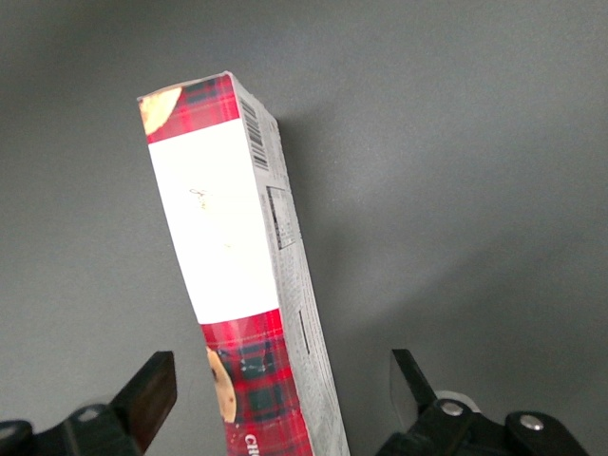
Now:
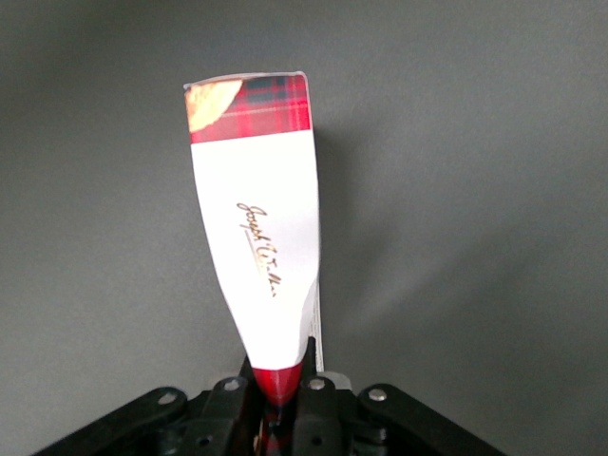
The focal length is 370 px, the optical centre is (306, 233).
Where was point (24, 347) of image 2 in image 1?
[37, 312]
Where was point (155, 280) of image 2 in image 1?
[152, 254]
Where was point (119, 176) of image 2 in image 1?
[120, 157]
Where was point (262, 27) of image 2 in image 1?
[251, 16]
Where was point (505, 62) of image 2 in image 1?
[481, 49]
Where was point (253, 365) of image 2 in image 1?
moved
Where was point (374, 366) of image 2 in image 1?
[351, 338]
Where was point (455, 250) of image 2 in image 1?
[429, 230]
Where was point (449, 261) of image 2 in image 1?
[423, 241]
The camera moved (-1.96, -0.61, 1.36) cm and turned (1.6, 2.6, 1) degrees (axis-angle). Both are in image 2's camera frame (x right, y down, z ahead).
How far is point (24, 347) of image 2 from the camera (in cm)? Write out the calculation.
In image 1: (37, 312)
Lens distortion: small
With the camera's turn undone = (37, 312) rotated by (-1.6, -2.6, -1) degrees = (10, 331)
Parallax in y = 331 - 347 = -16 px
Pixels from centre = 331 - 233 = 98 px
Depth = (focal length * move down - pixels from centre * move ahead) / parallax = (370 * (-0.61) - 98 * 1.36) / (-16) = (-225.7 - 133.28) / (-16) = -358.98 / (-16) = 22.4 cm
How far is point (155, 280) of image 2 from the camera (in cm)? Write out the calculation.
In image 1: (152, 254)
Lens distortion: small
With the camera's turn undone = (152, 254) rotated by (-1.6, -2.6, -1) degrees = (132, 268)
Parallax in x = 132 - 155 = -23 px
Pixels from centre = 132 - 306 = -174 px
Depth = (focal length * move right - pixels from centre * move ahead) / parallax = (370 * (-1.96) - (-174) * 1.36) / (-23) = (-725.2 - (-236.64)) / (-23) = -488.56 / (-23) = 21.2 cm
